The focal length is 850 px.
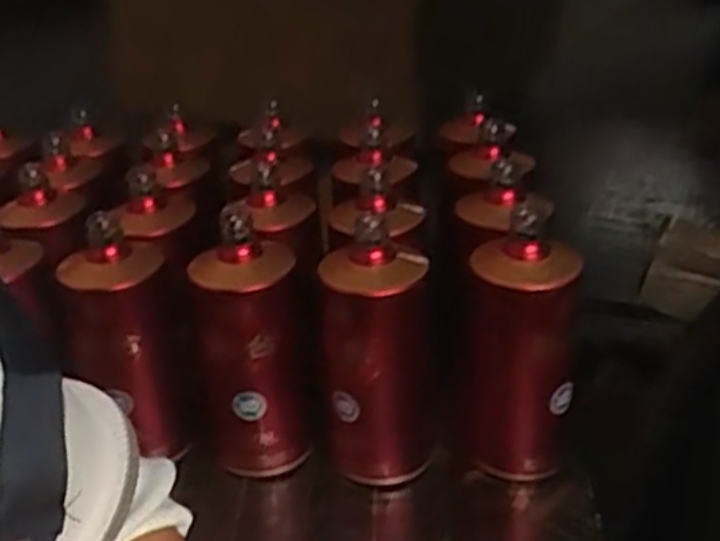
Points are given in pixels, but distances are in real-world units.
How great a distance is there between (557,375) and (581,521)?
0.351 ft

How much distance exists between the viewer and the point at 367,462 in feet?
2.26

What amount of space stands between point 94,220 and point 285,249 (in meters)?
0.15

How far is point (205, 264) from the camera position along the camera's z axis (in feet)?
2.11

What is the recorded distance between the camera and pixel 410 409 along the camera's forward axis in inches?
27.58

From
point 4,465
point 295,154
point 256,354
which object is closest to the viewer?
point 4,465

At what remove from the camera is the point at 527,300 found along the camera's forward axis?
1.967 ft

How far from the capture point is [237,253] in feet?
2.08

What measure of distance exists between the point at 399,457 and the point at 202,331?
194 mm

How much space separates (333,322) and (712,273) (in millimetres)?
472

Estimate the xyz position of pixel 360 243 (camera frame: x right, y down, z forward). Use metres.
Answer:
(0.000, -0.020, 0.628)

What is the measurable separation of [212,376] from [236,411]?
0.108ft

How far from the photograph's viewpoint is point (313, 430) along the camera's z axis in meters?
0.72

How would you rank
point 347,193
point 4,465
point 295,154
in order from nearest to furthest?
point 4,465 → point 347,193 → point 295,154

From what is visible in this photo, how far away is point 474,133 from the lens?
87.6cm

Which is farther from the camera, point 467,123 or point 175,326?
point 467,123

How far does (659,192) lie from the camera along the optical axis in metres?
2.36

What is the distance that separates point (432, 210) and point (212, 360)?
0.24 meters

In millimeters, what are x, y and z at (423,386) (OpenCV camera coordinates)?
(52, 94, 695)

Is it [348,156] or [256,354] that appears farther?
[348,156]

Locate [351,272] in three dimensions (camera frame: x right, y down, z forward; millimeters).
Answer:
(-6, 1, 625)

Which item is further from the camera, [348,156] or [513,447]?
[348,156]

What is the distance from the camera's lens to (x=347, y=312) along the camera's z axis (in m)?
0.61
